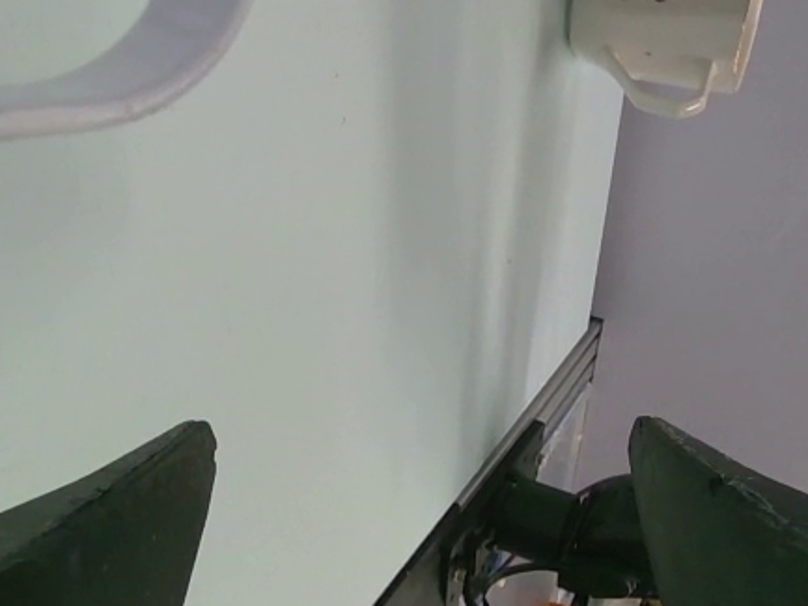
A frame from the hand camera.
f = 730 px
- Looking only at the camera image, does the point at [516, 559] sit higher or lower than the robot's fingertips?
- Lower.
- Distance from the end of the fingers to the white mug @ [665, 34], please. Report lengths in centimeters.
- Approximately 40.1 cm.
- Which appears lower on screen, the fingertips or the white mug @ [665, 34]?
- The fingertips.
